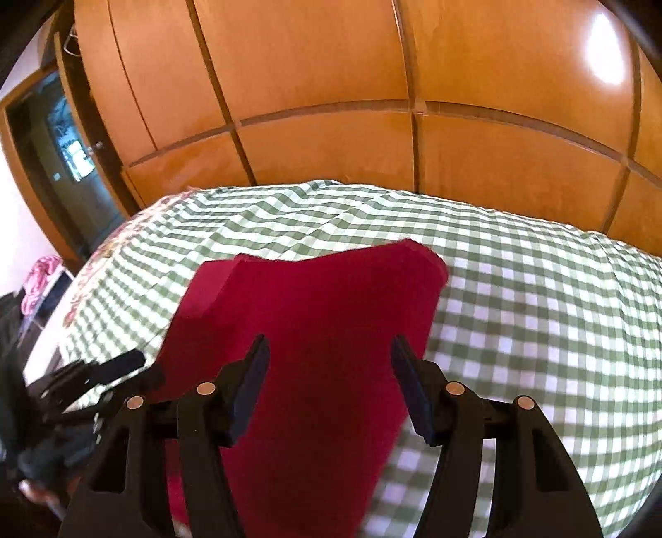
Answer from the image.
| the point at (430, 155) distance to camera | 14 inches. |
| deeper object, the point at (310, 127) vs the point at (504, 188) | The point at (310, 127). |
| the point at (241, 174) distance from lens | 22 inches. |
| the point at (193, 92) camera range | 16 inches. |
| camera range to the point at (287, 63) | 12 inches. |
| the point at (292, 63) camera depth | 12 inches. |
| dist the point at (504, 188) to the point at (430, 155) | 5 inches. |
